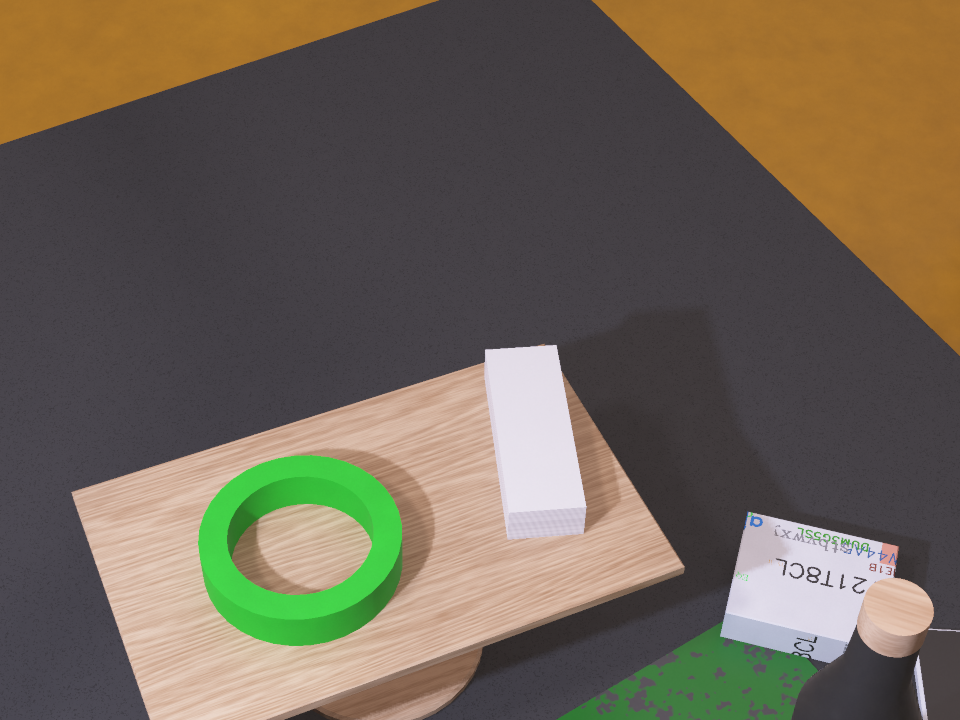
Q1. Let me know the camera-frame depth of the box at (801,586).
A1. Depth: 98.4 cm.

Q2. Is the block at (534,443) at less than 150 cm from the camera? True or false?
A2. true

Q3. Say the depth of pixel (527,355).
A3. 96.3 cm, roughly.

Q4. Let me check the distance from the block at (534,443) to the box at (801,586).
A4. The distance is about 19.2 cm.

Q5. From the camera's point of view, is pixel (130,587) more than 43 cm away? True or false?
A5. true

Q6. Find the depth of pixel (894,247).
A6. 258.3 cm, roughly.

